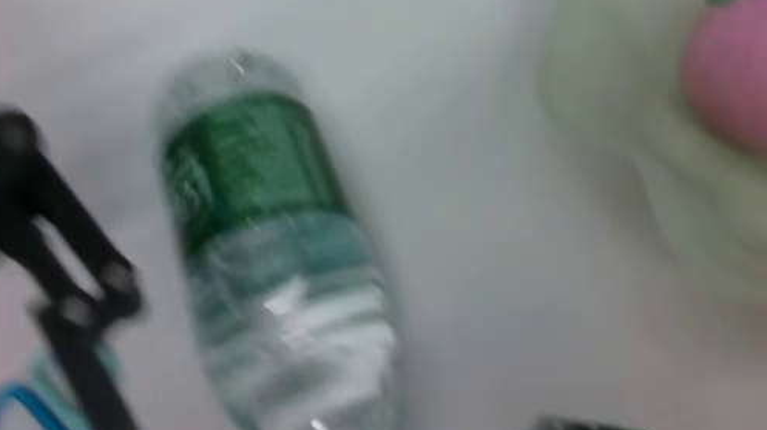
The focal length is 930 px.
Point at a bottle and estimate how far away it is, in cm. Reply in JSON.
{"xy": [280, 275], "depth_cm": 27.6}
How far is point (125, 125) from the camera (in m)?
0.40
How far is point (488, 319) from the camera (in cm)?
31.2
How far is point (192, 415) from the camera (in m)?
0.32
